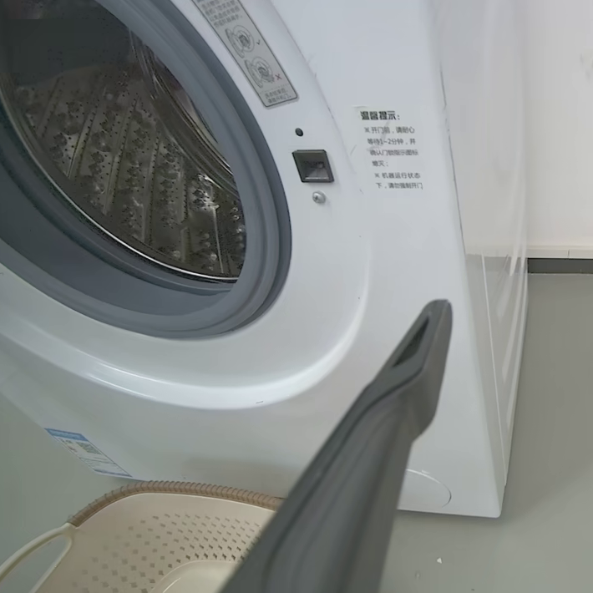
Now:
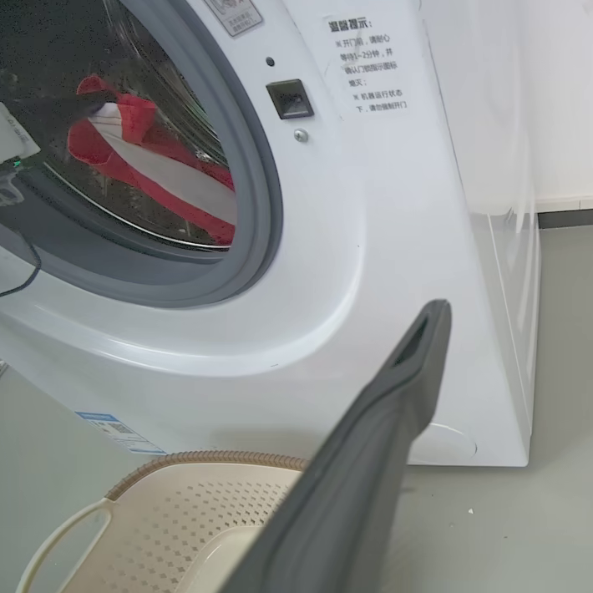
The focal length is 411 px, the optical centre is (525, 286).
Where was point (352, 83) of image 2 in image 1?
[374, 163]
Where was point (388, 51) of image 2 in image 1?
[412, 140]
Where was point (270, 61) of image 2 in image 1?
[299, 131]
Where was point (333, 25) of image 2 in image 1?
[364, 114]
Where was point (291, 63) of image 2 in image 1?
[319, 136]
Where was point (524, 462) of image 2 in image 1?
[496, 512]
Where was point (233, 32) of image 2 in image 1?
[267, 103]
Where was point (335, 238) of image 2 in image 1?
[337, 289]
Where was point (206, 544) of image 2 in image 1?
[164, 577]
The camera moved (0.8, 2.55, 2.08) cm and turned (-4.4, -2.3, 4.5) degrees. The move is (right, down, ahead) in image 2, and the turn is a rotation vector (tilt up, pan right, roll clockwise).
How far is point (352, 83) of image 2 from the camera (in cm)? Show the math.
Same point in image 1: (374, 163)
Lens distortion: small
With the camera's turn undone = (374, 163) rotated by (4.4, 2.3, -4.5) degrees = (378, 142)
Shift in y = 142 - 83 = 59 px
Pixels from centre = 142 - 286 = -144 px
Depth = (focal length * move down - pixels from centre * move ahead) / shift = (411 * 2.55 - (-144) * 2.08) / 59 = (1048.05 - (-299.52)) / 59 = 1347.57 / 59 = 22.8 cm
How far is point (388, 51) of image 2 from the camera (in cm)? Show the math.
Same point in image 1: (412, 140)
Lens distortion: small
With the camera's turn undone = (412, 140) rotated by (4.4, 2.3, -4.5) degrees = (414, 114)
Shift in y = 114 - 51 = 63 px
Pixels from centre = 114 - 286 = -172 px
Depth = (focal length * move down - pixels from centre * move ahead) / shift = (411 * 2.55 - (-172) * 2.08) / 63 = (1048.05 - (-357.76)) / 63 = 1405.81 / 63 = 22.3 cm
